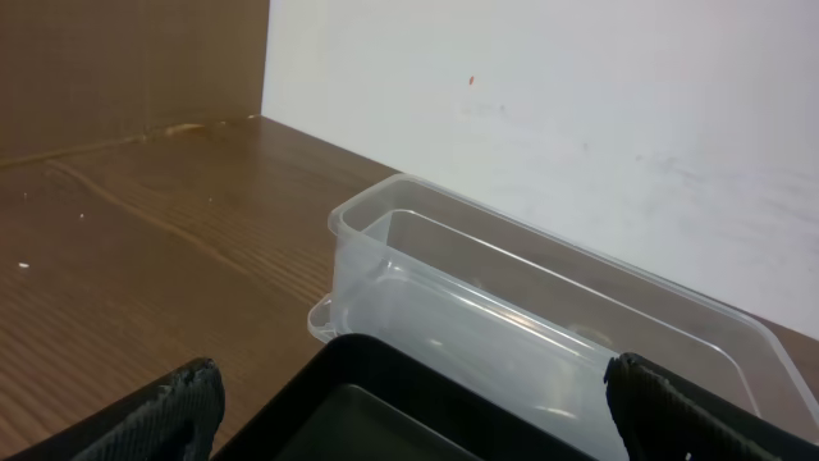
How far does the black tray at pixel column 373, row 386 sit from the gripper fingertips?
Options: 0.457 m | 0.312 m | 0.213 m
0.213 m

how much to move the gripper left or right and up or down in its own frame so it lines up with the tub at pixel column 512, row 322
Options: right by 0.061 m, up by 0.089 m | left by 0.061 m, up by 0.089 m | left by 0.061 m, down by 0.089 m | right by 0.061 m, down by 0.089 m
right by 0.061 m, down by 0.089 m

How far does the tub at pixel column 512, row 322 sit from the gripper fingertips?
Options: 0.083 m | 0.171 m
0.171 m

